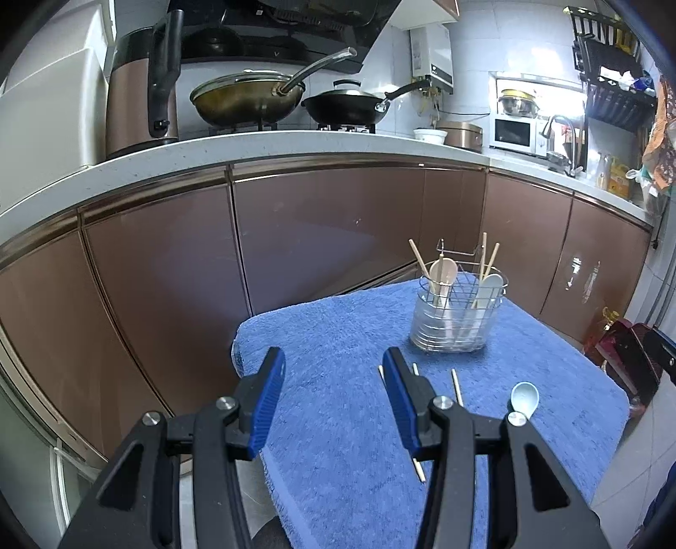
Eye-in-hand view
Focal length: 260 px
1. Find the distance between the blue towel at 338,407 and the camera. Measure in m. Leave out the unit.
0.317
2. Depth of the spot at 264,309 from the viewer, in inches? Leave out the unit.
20.4
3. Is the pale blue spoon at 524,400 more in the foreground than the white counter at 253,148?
Yep.
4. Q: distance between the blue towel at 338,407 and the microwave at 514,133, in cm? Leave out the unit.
180.6
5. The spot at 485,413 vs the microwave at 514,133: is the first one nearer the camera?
Yep.
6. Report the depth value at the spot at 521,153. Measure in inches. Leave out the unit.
48.4
